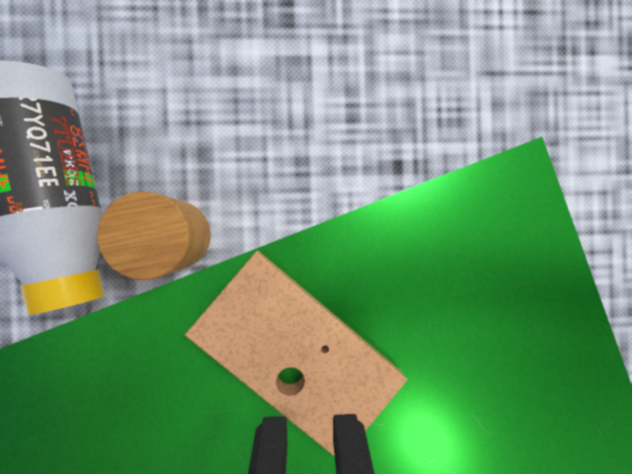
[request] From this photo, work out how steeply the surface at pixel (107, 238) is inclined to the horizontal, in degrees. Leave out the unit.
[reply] 0
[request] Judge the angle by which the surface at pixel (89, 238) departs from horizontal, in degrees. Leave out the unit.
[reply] 75
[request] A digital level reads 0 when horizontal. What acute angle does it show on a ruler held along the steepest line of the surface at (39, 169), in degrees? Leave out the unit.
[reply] 33
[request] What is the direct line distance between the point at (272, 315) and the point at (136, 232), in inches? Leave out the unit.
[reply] 2.9
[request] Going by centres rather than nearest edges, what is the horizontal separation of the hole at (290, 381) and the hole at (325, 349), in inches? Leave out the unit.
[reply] 0.9
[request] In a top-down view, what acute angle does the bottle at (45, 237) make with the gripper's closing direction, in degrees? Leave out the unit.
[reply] 79
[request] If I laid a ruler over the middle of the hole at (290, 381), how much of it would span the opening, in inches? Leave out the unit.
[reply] 0.6
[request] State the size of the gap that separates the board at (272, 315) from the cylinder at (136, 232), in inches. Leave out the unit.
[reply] 0.8
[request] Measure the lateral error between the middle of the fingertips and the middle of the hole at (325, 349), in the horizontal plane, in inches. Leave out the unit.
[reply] 0.5
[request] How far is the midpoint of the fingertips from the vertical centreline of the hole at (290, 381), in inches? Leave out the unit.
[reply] 0.4
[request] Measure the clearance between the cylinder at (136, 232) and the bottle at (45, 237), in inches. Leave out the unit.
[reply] 0.4
